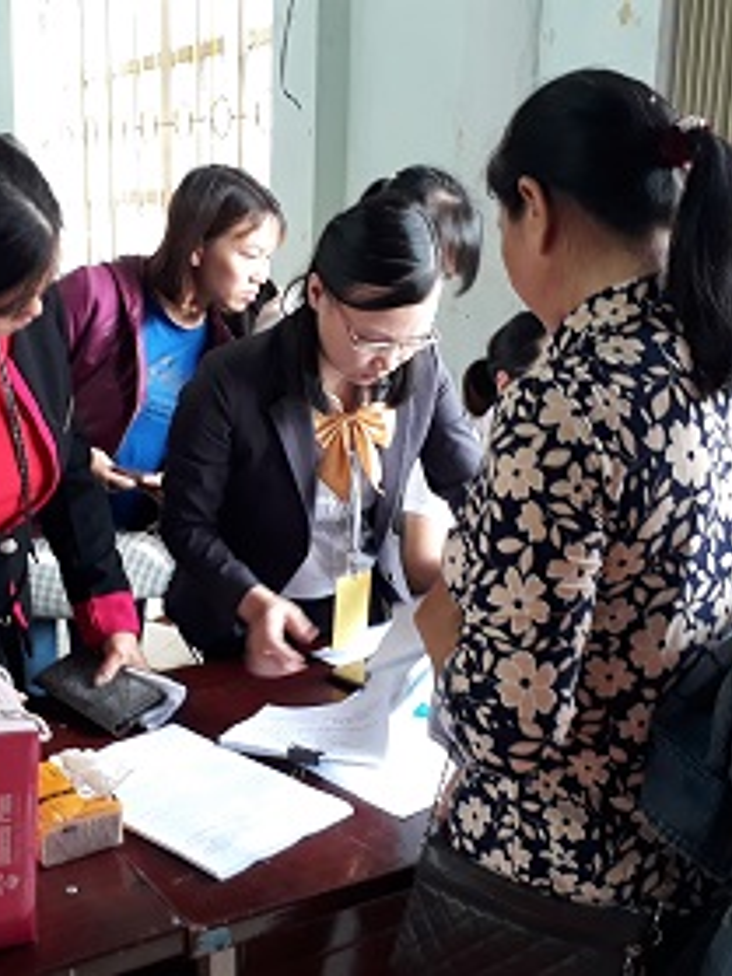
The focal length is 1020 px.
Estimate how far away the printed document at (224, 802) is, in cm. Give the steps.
Opposite edges: (98, 752), (298, 843)
Real size ≈ 24.2 cm
Size in the image = √((298 − 98)² + (843 − 752)²) = 220 px
Distance from the camera = focal length × real size ÷ size in the image = 1020 × 24.2 ÷ 220 = 112.2 cm
